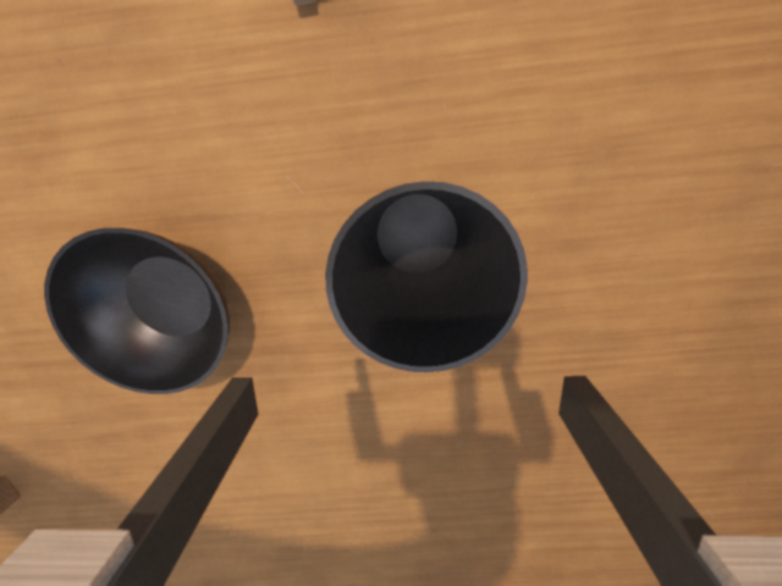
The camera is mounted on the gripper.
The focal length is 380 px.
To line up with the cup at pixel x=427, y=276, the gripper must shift right.
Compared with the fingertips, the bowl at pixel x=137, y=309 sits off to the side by 0.20m to the left.
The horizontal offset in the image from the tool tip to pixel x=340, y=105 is 0.04m to the left.
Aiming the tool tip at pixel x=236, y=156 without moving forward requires 0.11m to the left and 0.07m up.
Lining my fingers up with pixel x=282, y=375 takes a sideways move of 0.10m to the left.
